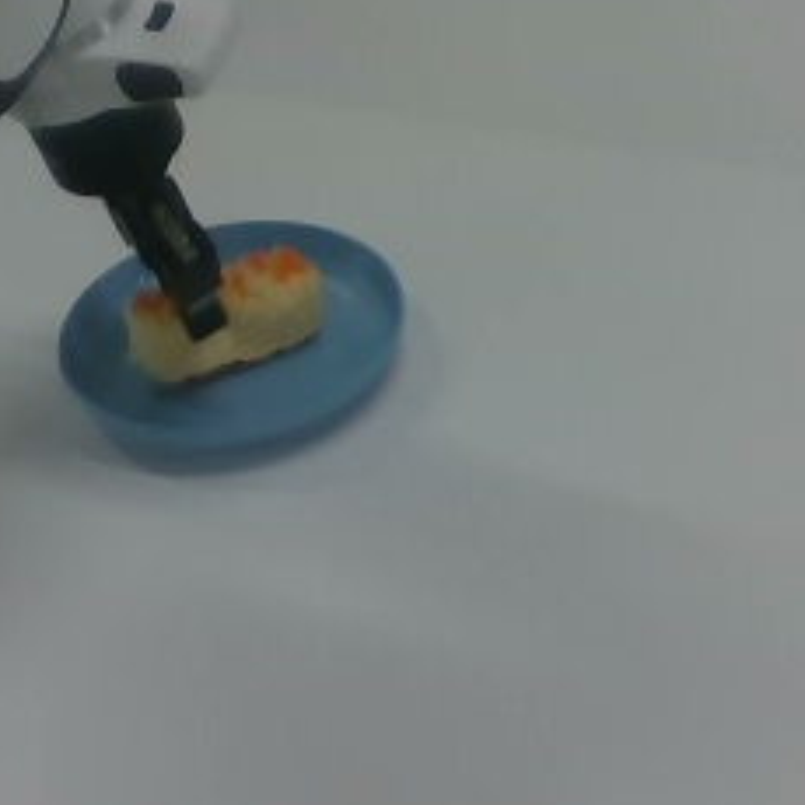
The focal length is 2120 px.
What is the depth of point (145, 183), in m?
1.085
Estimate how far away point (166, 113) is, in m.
1.086
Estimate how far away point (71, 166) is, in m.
1.077
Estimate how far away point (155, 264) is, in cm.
113.3
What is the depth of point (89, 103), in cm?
103.7
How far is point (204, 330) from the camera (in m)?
1.169
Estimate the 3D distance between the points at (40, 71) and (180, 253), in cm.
12.5
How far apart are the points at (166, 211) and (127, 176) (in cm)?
3.1
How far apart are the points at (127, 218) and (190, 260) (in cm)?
4.8
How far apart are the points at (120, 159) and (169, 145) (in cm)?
3.0
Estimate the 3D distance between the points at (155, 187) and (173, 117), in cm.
3.7
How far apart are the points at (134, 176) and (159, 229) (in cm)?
3.4
